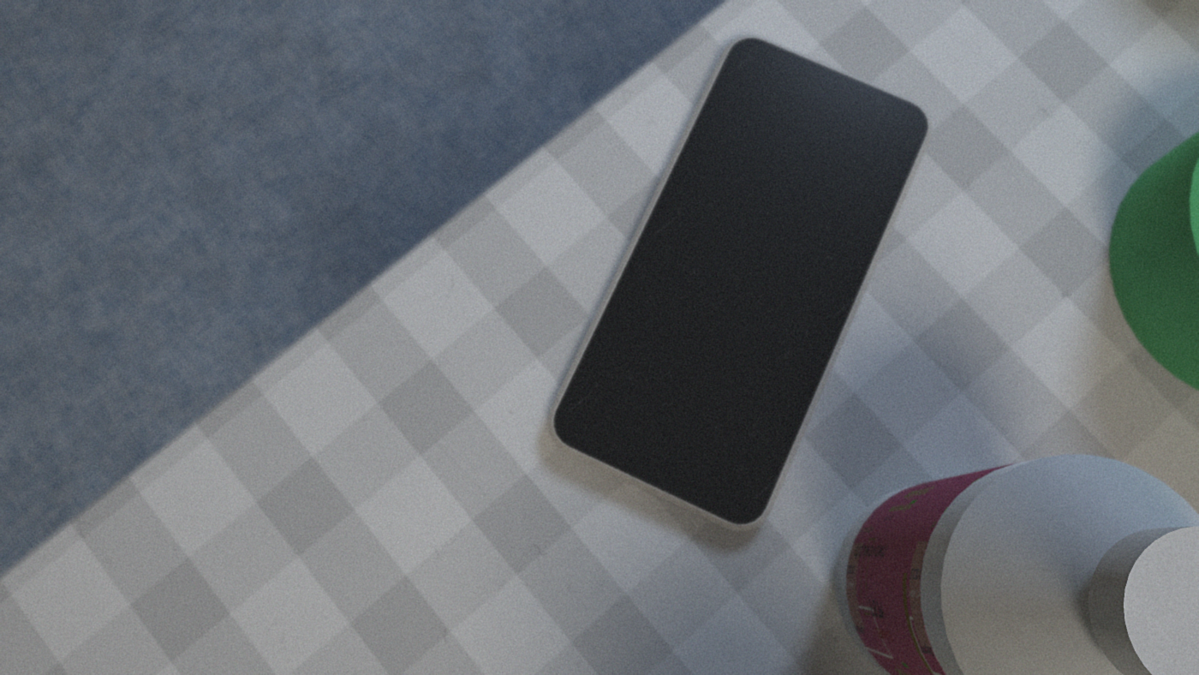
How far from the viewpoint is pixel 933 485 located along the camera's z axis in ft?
0.90

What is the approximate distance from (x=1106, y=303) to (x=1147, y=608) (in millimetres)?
187

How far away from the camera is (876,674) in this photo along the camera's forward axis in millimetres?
311

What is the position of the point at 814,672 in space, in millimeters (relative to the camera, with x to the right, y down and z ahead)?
(66, 103, 312)

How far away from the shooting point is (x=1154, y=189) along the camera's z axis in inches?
12.50

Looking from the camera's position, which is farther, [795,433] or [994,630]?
[795,433]

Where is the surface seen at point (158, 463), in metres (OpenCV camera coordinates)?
(-0.142, 0.041, 0.326)

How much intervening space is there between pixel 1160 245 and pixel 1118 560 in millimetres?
162

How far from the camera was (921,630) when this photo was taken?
0.763ft

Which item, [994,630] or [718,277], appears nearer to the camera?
[994,630]

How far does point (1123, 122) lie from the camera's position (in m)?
0.35

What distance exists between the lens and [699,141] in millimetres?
339

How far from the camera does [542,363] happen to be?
0.33m

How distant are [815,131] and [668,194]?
0.06 meters

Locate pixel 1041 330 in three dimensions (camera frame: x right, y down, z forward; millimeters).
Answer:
(146, -2, 334)

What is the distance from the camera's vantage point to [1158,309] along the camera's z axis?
31.5 cm

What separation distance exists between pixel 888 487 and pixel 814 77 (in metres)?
0.14

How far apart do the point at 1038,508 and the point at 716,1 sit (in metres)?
1.15

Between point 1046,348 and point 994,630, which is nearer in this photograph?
point 994,630

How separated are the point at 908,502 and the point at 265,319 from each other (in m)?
1.03

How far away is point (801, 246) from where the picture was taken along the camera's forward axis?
0.33 metres
